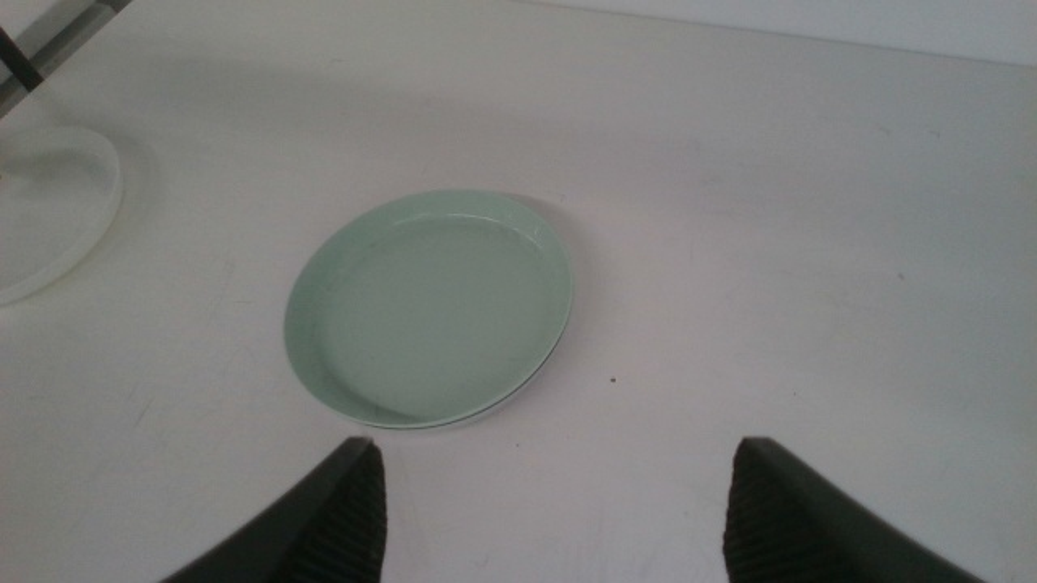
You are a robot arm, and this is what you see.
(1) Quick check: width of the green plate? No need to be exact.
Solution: Around 184 mm across.
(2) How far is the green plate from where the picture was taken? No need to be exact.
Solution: That's 485 mm.
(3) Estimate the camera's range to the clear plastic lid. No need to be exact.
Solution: Depth: 597 mm.
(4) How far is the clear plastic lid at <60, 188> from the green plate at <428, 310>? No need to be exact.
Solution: Around 344 mm.
